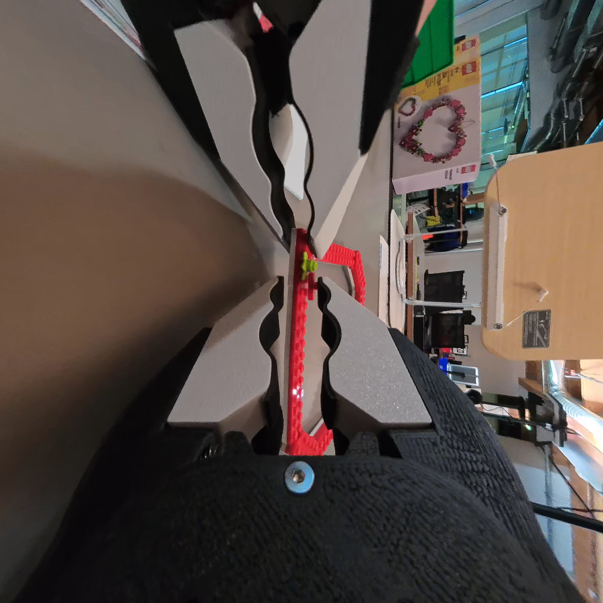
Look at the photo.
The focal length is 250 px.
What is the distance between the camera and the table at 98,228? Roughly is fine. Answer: It's 8 centimetres away.
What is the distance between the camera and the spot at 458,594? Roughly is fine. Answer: It's 4 centimetres away.
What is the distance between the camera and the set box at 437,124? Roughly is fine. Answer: It's 45 centimetres away.
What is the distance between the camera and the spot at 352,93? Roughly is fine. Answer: It's 8 centimetres away.
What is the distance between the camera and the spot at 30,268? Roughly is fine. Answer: It's 7 centimetres away.
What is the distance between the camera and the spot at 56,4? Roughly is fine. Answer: It's 7 centimetres away.
